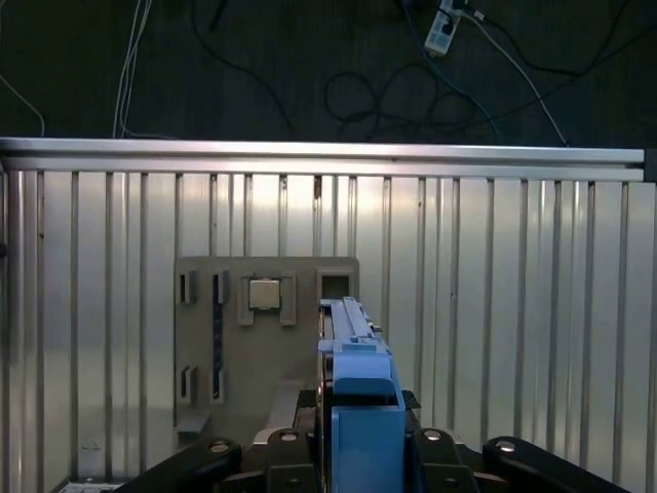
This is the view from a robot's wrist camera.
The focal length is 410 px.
Along the viewing direction, how far away is the disk located at (355, 354), in m? Use a full sentence.

Along the camera's viewing axis, the disk located at (355, 354) is 0.126 metres out.

Depth to the spot at (115, 251), please. (in m) Use a full sentence.

The depth at the spot at (115, 251) is 0.466 metres.

Tell me the distance from the viewpoint to the spot at (445, 48). (in m) Use a full sentence.

The distance between the camera and the spot at (445, 48) comes out to 1.298 metres.

